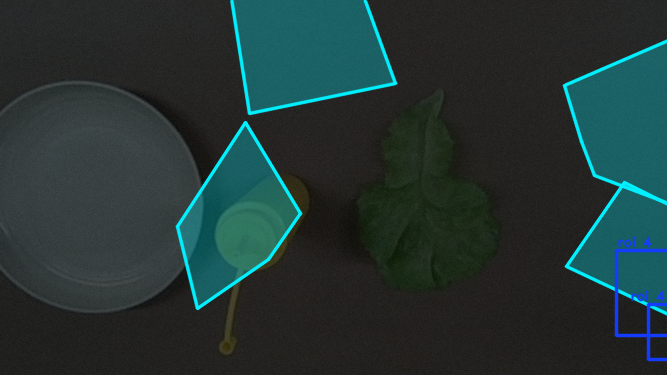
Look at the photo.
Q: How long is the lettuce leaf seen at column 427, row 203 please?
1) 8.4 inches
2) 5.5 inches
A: 2
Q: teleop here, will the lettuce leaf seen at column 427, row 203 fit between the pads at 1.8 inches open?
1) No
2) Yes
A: 1
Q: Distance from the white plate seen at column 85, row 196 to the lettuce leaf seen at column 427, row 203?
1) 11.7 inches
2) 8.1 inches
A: 1
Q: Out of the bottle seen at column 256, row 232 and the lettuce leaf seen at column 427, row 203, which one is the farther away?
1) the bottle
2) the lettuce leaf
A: 2
